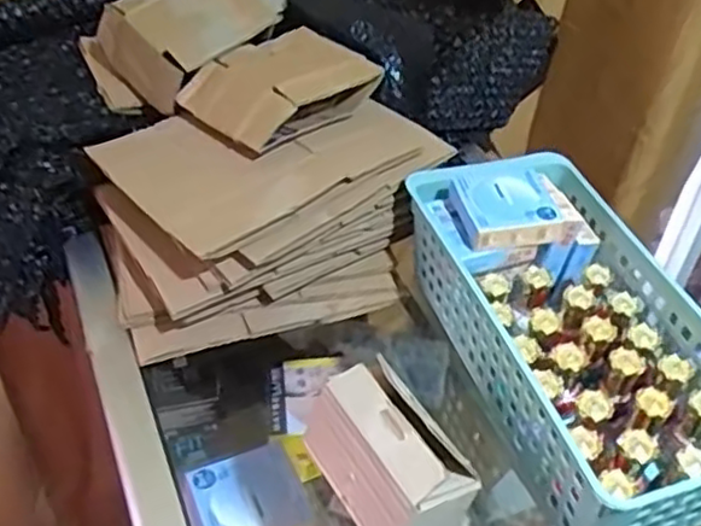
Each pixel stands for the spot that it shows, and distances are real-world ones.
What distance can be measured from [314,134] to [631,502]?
35.1 cm

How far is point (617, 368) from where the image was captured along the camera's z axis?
18.72 inches

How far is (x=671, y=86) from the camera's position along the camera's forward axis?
2.842 ft

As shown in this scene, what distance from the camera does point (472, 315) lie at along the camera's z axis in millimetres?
514

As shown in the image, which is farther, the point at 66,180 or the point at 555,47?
the point at 555,47

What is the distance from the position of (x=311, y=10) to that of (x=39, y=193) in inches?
11.34

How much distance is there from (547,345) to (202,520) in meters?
0.289

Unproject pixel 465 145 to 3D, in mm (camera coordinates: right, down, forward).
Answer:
(112, -114, 746)

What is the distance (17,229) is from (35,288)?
2.56 inches

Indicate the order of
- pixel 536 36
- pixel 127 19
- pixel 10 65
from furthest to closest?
pixel 536 36, pixel 10 65, pixel 127 19

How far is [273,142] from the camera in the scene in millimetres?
575

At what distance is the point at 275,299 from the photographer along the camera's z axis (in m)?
0.573

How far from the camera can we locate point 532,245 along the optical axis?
52.8 cm

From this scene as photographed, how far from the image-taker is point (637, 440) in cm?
43.3

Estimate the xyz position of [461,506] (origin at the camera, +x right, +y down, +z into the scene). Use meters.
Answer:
(0.062, 0.135, 0.422)

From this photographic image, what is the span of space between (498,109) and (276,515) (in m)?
0.437

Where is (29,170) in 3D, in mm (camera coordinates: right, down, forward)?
(-250, -72, 622)

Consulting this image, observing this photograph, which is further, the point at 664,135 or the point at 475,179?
the point at 664,135

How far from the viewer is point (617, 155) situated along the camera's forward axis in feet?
3.011

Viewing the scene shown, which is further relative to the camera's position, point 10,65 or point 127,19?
point 10,65

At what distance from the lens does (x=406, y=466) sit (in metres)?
0.408

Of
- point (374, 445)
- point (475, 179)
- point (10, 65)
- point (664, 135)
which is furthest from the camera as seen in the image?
point (664, 135)

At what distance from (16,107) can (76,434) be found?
0.581 metres
